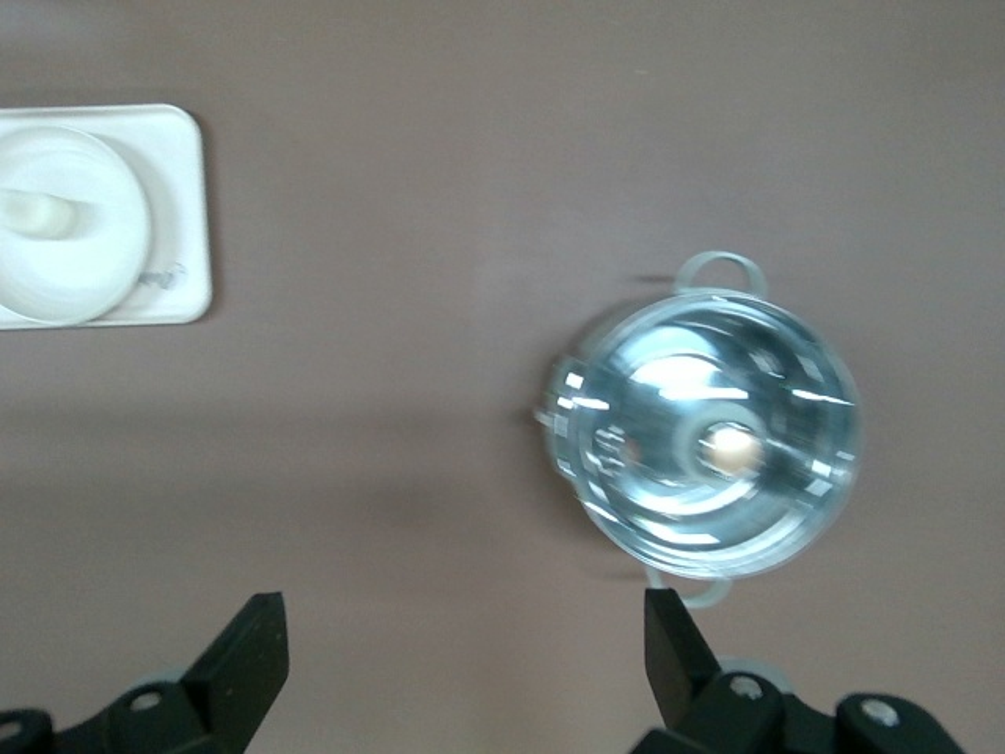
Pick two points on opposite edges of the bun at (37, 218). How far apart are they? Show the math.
Real span ≈ 4.4 cm
Edge pixels: (35, 237), (40, 193)
Span in pixels = √((40 - 35)² + (237 - 193)²) = 44 px
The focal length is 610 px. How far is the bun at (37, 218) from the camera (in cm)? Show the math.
Distance from the camera = focal length · real span / span in pixels = 610 · 4.4 / 44 = 61.0 cm
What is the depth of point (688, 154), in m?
0.613
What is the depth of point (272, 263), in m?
0.631
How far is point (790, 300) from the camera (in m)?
0.624
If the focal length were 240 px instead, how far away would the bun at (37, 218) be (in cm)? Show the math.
Distance from the camera = focal length · real span / span in pixels = 240 · 4.4 / 44 = 24.0 cm
